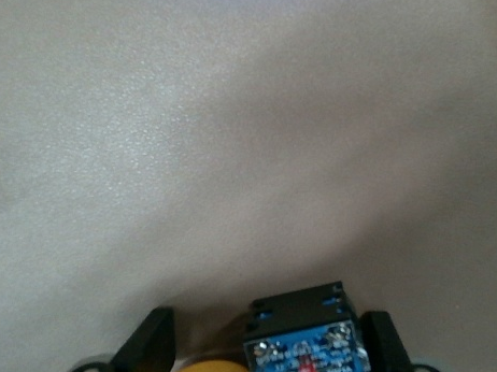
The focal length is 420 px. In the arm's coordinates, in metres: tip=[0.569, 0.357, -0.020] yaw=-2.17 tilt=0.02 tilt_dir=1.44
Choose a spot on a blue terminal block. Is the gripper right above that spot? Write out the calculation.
Blue terminal block: at (306, 358)
Where the gripper would land: (275, 328)
Error right in the image ≈ 0.012 m
Error up in the image ≈ 0.011 m (measured in the arm's xy plane; from this camera angle, the point appears below the landing spot)
Image right, in the arm's axes = (cos(yaw), sin(yaw)) = (cos(-2.17), sin(-2.17)) = (-0.564, -0.826)
Image up, in the arm's axes = (-sin(yaw), cos(yaw)) = (0.826, -0.564)
Move = error right × image right + error up × image up = 0.012 × (-0.564, -0.826) + 0.011 × (0.826, -0.564) = (0.002, -0.016) m
Target = tip + move = (0.569, 0.357) + (0.002, -0.016) = (0.571, 0.341) m
Distance to move = √(0.002² + (-0.016)²) = 0.016 m
Lined up (within 0.02 m)? 0.016 < 0.02, so yes
